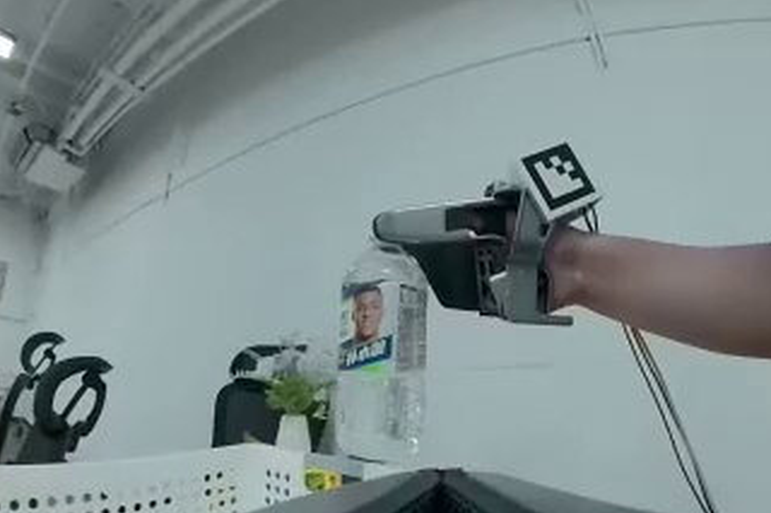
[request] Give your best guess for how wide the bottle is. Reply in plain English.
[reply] I'd estimate 68 millimeters.
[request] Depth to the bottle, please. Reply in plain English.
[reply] The camera is 270 millimeters from the bottle.
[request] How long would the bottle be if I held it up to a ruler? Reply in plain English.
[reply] 171 millimeters.
